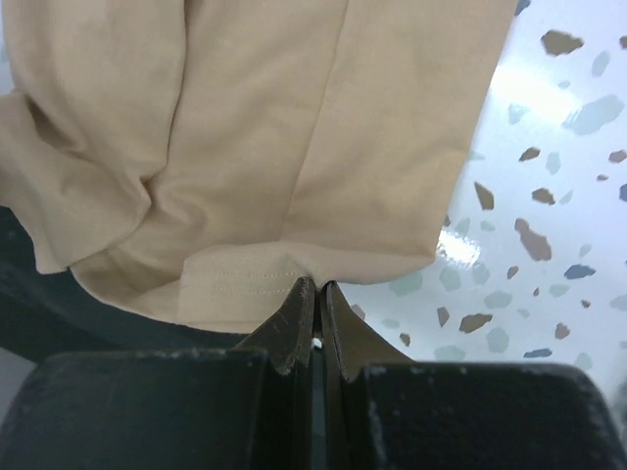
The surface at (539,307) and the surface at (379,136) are 141 mm apart.
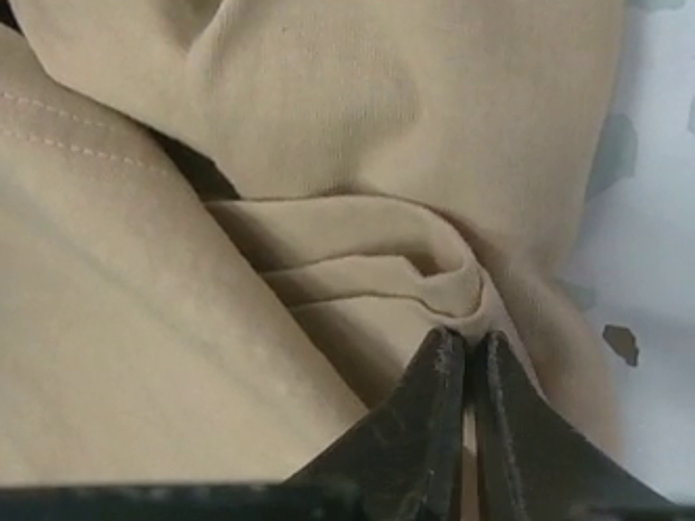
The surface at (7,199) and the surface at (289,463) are 85 mm apart.
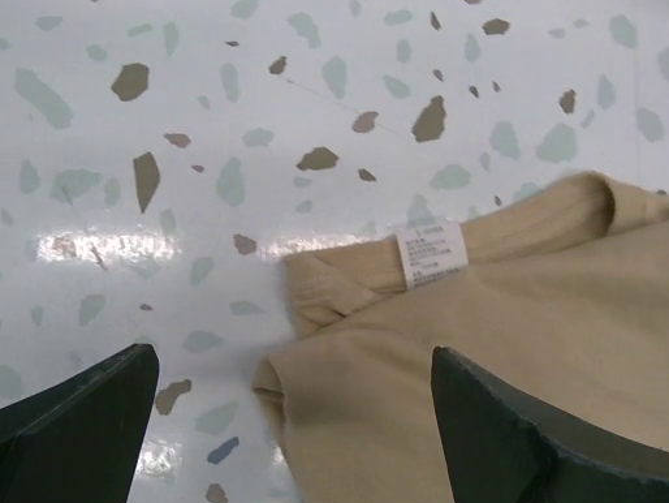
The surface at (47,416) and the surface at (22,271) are 155 mm apart.
